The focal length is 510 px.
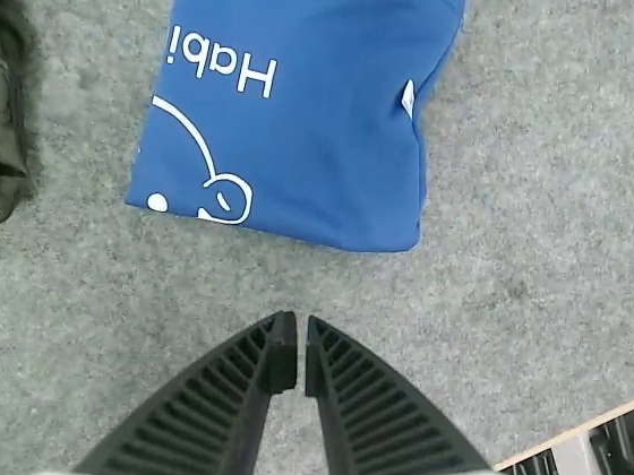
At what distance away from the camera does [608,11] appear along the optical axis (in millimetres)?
323

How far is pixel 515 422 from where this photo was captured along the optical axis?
1.054 ft

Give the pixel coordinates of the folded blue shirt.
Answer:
(299,97)

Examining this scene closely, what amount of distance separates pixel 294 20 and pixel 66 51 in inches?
4.56

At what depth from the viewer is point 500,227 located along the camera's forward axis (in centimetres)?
31.5

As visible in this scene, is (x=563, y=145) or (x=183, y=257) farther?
(x=563, y=145)

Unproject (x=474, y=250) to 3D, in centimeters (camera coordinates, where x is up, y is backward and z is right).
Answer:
(-0.8, -31.2, 9.8)

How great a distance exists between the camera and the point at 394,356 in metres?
0.30

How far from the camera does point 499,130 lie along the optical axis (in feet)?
1.03

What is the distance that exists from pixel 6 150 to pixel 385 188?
186 mm

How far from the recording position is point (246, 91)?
0.27 metres

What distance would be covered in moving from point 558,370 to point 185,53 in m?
0.29

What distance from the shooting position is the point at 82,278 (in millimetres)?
268

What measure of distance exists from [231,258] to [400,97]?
0.12m

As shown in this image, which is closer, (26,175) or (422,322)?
(26,175)

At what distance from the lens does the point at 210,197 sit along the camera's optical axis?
10.33 inches

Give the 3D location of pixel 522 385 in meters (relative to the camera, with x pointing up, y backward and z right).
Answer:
(-0.094, -0.321, 0.131)
